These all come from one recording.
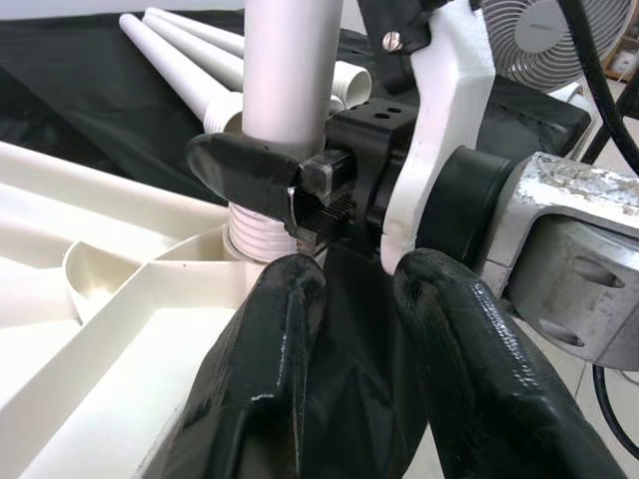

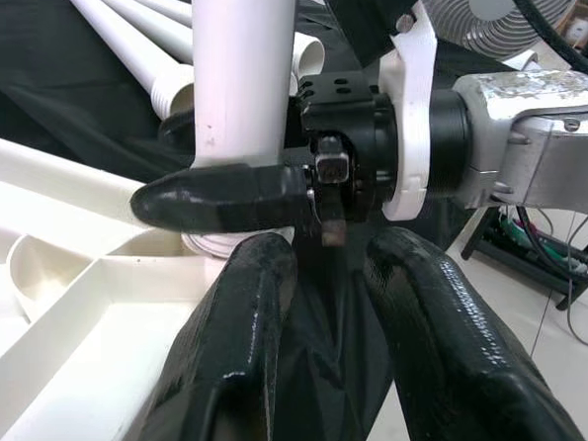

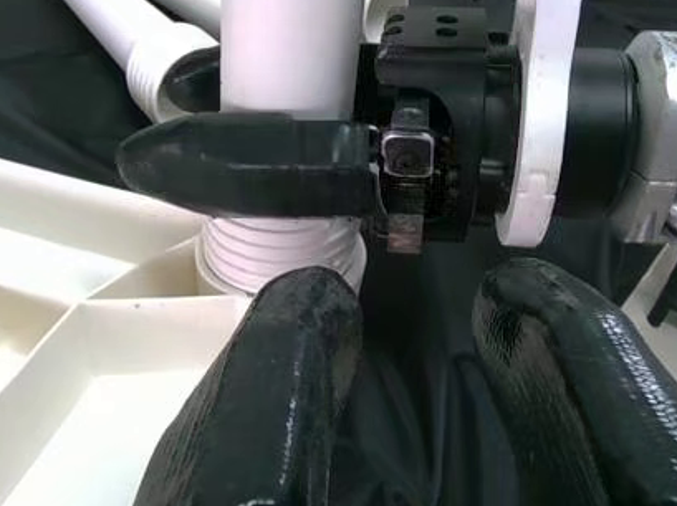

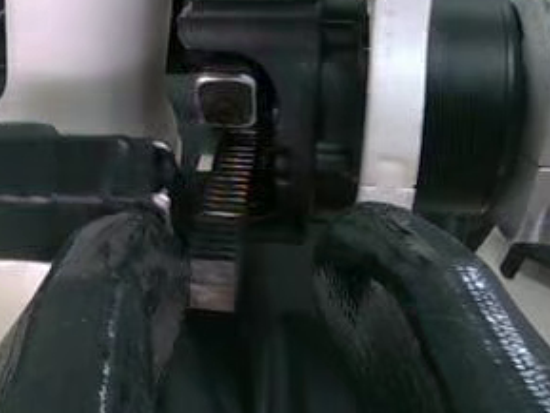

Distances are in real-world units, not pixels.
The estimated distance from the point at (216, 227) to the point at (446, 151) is 1.7 inches.
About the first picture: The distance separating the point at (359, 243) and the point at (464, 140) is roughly 1.8 inches.
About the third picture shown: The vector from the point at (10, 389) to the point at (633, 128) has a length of 5.9 inches.
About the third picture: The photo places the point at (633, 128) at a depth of 5.9 inches.
